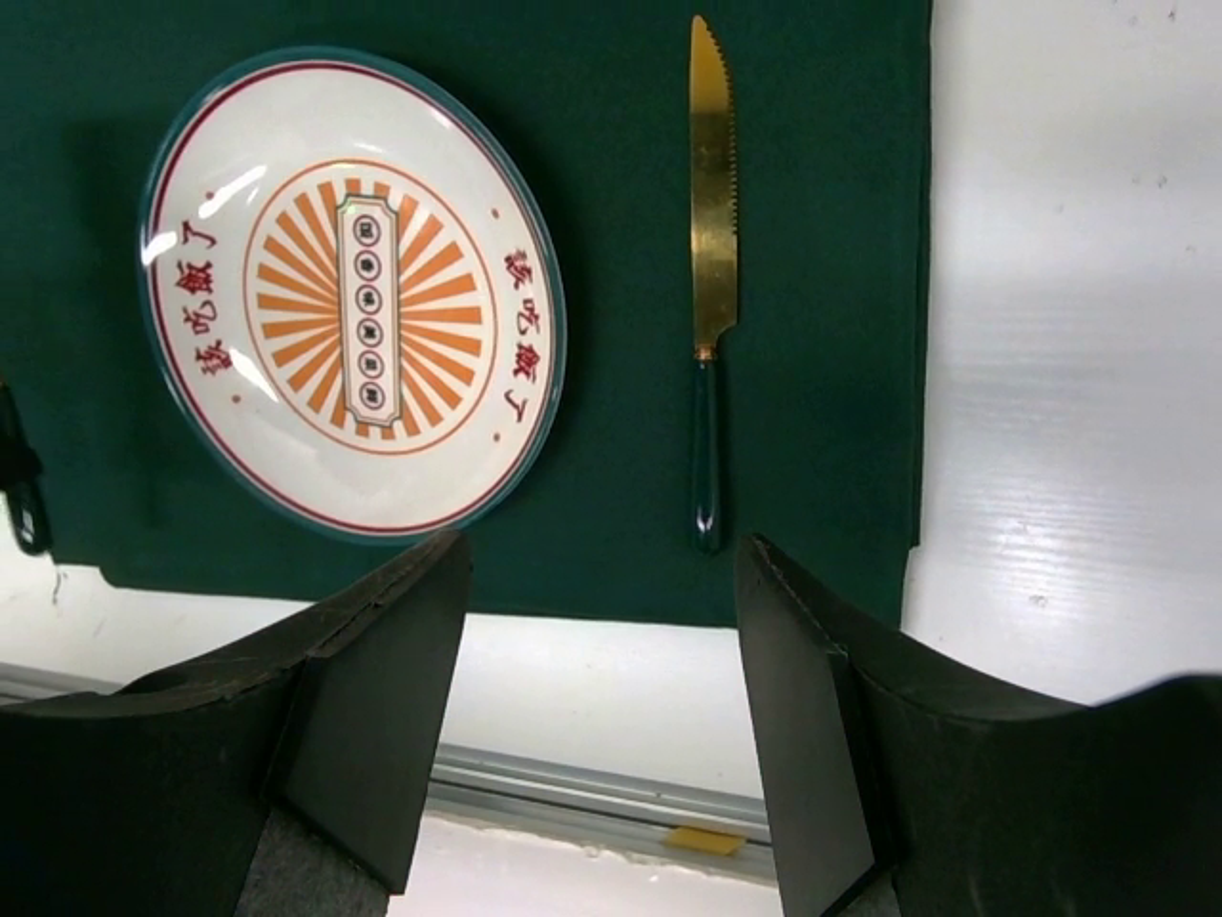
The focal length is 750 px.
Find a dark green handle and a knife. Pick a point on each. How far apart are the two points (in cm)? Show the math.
Dark green handle: at (707, 430), depth ≈ 29.4 cm
Knife: at (711, 104), depth ≈ 25.9 cm
Offset in the image plane ≈ 11.2 cm
Depth offset = 29.4 − 25.9 = 3.5 cm
Distance = √(offset in the image plane² + depth offset²) = √(11.2² + 3.5²) = 11.7 cm
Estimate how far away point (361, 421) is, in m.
0.34
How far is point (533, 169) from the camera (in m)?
0.28
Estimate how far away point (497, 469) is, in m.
0.31
